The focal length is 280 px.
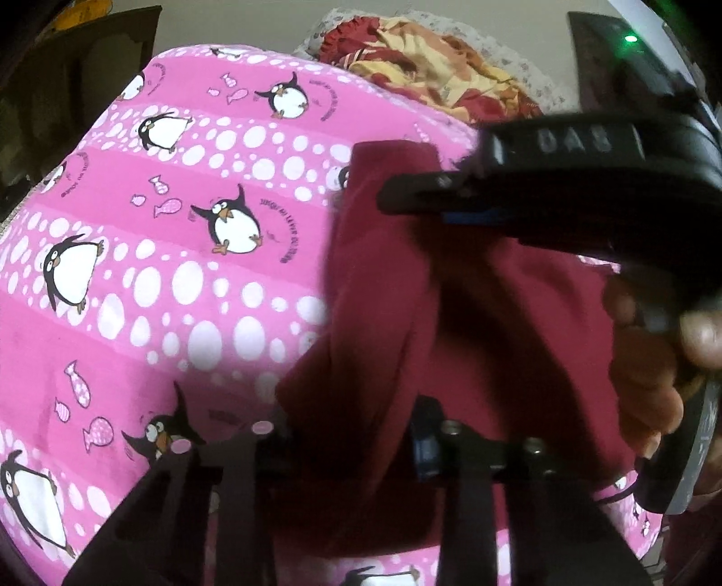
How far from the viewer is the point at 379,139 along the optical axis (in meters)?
0.209

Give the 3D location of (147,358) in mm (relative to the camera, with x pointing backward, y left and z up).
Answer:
(-104, 101, -27)

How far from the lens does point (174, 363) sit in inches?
4.33

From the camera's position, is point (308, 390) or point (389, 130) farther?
point (389, 130)

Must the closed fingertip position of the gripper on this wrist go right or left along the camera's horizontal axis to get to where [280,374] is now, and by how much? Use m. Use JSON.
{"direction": "left", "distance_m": 0.037}

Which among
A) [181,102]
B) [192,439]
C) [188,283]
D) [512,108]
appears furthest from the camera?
[512,108]

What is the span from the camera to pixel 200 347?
4.67 inches

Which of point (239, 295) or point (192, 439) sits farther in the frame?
point (239, 295)

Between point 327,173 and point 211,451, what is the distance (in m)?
0.200

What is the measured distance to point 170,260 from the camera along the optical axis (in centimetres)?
12.9

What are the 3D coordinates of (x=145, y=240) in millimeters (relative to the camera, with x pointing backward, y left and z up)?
(-127, 125, 37)

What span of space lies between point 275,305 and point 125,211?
4.90 inches

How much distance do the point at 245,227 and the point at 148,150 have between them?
0.122 metres

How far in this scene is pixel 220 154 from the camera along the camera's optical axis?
0.173 m

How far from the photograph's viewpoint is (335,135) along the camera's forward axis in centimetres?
20.1

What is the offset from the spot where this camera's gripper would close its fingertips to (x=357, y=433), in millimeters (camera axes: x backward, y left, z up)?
(41, 0, -11)

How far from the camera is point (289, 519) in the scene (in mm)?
85

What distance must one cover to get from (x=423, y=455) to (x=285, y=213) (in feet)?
0.546

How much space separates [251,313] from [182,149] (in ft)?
0.506

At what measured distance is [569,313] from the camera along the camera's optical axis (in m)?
0.198

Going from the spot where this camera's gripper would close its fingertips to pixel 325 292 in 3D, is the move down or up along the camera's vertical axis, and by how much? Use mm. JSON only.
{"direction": "up", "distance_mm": 40}

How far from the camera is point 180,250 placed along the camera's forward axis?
0.135 meters

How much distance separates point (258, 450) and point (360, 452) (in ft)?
0.115

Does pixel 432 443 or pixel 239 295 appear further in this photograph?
pixel 239 295

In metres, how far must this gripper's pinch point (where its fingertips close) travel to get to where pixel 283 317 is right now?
0.049

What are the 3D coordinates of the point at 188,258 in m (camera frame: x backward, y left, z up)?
(-0.135, 0.096, 0.025)

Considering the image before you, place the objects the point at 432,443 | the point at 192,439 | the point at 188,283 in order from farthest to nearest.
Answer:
the point at 188,283 → the point at 192,439 → the point at 432,443
